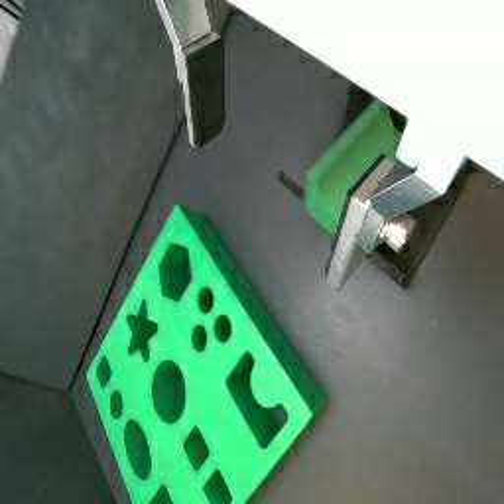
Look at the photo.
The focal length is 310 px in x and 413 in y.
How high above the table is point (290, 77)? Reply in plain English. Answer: Its height is 0.0 inches.
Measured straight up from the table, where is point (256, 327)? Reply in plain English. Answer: Its height is 1.9 inches.
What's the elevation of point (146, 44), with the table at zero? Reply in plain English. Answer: It's 2.5 inches up.
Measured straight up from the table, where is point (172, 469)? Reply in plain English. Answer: It's 1.9 inches up.
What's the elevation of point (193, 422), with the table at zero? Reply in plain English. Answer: It's 1.9 inches up.
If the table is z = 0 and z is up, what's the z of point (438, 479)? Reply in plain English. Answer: It's 0.0 inches up.
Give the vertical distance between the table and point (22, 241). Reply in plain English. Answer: Its height is 4.0 inches.
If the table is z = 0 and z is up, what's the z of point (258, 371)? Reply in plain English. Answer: Its height is 1.9 inches.
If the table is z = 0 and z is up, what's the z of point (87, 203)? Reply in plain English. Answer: It's 2.3 inches up.
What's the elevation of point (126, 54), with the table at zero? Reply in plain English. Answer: Its height is 3.0 inches.
